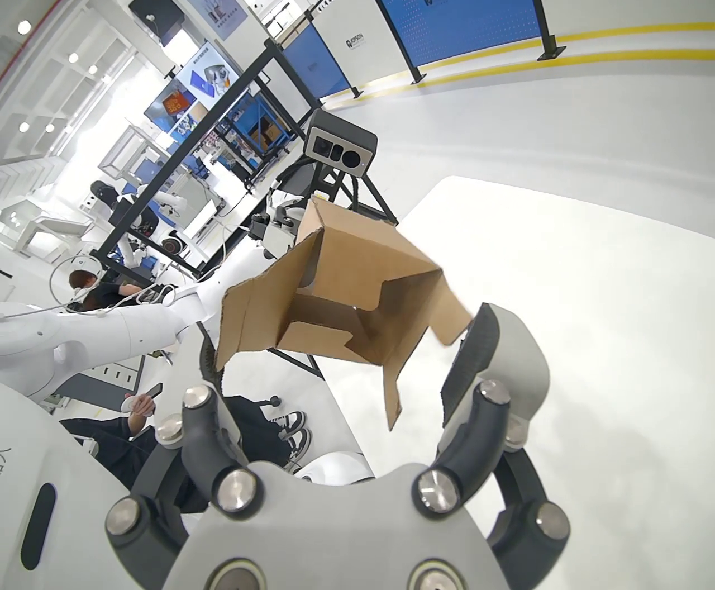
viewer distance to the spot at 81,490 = 0.247m
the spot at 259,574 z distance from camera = 0.046m
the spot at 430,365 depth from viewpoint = 0.486m
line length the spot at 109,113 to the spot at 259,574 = 6.279m
